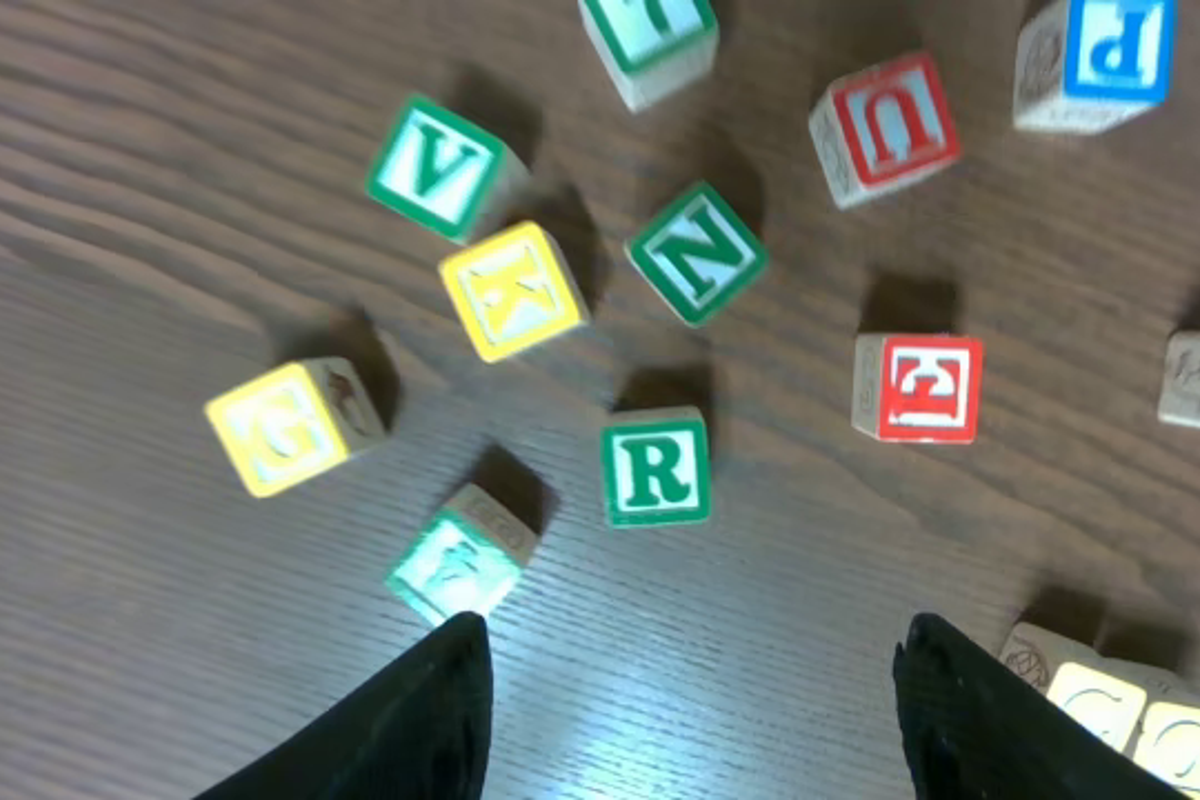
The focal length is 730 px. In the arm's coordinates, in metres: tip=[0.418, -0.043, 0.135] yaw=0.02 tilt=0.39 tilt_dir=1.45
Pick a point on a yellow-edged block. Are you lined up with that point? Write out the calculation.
Yellow-edged block: pixel (510, 281)
Going straight down, the gripper lands at: (662, 493)
Error right in the image ~ -0.043 m
Error up in the image ~ 0.059 m
Image right, in the arm's axes = (cos(yaw), sin(yaw)) = (cos(0.02), sin(0.02)) = (1.000, 0.020)
Image up, in the arm's axes = (-sin(yaw), cos(yaw)) = (-0.020, 1.000)
Move = error right * image right + error up * image up = -0.043 * (1.000, 0.020) + 0.059 * (-0.020, 1.000) = (-0.044, 0.058) m
New position = tip + move = (0.418, -0.043) + (-0.044, 0.058) = (0.374, 0.015) m
Distance to move = sqrt((-0.044)**2 + 0.058**2) = 0.073 m
Lined up (within 0.02 m)? 0.073 >= 0.02, so no
